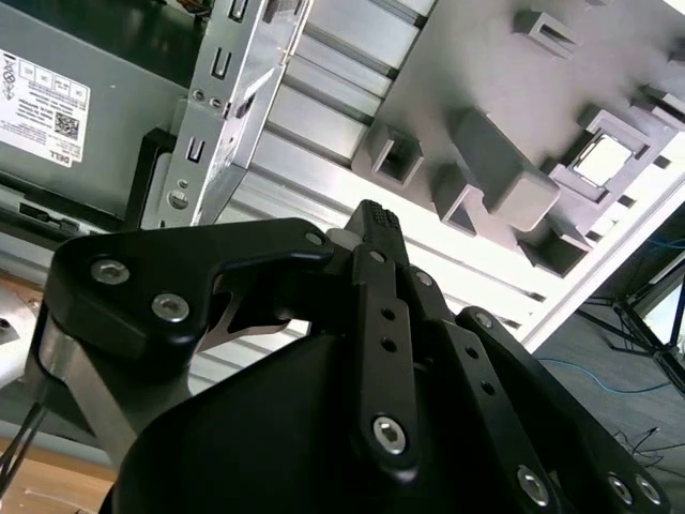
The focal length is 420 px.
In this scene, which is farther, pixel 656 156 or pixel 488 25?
pixel 656 156

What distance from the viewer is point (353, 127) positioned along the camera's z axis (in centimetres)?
34.5

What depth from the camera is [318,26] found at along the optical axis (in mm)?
307

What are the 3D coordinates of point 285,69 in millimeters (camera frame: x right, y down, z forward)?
(-43, -140, 319)

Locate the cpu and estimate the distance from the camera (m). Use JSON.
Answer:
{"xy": [600, 160], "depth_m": 0.331}

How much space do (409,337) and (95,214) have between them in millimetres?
188

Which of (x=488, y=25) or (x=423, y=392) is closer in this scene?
(x=423, y=392)

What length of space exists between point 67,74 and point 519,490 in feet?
0.71

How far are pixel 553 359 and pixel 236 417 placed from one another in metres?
1.84

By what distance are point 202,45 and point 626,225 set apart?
389 millimetres

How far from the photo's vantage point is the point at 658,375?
168.1 centimetres

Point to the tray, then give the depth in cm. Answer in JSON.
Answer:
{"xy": [460, 64], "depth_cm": 31.1}

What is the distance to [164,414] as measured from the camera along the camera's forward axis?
61 millimetres

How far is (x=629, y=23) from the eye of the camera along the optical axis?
29.3 cm

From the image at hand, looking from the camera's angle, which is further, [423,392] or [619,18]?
[619,18]

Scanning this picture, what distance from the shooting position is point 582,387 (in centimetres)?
172.7

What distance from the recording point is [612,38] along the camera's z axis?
29.8 centimetres

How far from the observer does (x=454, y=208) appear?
1.082 feet

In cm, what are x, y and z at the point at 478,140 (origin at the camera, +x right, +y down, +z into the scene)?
(9.5, -7.8, 29.1)
